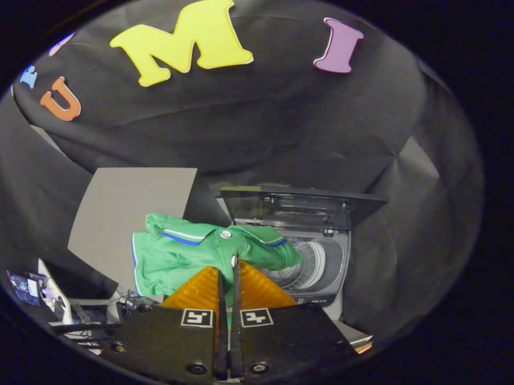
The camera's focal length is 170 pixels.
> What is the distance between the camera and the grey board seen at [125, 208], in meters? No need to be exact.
It's 0.29 meters away.
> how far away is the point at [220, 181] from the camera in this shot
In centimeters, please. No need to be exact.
The camera is 120 centimeters from the point at [220, 181].
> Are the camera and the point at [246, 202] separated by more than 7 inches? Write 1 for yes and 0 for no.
1
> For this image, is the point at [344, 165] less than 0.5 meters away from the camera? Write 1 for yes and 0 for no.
0
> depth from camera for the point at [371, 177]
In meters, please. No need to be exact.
It's about 0.69 meters away.
